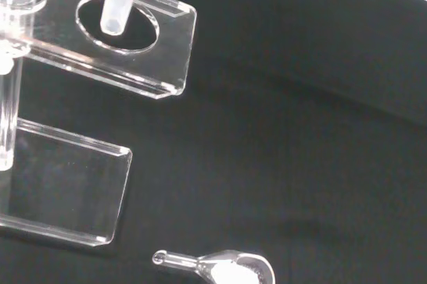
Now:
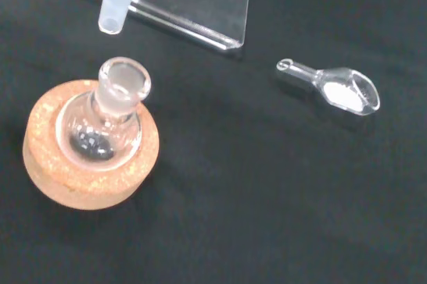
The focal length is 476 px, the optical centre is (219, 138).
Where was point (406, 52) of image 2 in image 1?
[317, 203]
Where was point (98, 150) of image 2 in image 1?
out of view
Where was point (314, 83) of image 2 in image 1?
[197, 271]
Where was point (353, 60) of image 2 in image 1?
[251, 227]
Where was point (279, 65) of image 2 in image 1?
[154, 259]
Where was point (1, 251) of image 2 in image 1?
out of view
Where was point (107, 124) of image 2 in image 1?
out of view
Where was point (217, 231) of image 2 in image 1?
out of view
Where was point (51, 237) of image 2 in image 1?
out of view
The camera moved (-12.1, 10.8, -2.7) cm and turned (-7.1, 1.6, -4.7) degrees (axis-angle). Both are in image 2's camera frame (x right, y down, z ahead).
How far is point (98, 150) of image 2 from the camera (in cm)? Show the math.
In image 1: out of view, so can't triangulate
Depth by eye ≈ 28.1 cm
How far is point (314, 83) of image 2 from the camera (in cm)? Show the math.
In image 1: (197, 271)
Lens distortion: small
Corrected for the turn = (197, 271) rotated by (7.1, -1.6, 4.7) degrees = (176, 207)
Parallax in x = 176 - 314 = -138 px
Pixels from centre = 176 - 219 = -43 px
Depth = (focal length * move right - pixels from centre * move ahead) / parallax = (476 * (-12.1) - (-43) * (-2.7)) / (-138) = (-5759.6 - 116.1) / (-138) = -5875.7 / (-138) = 42.6 cm
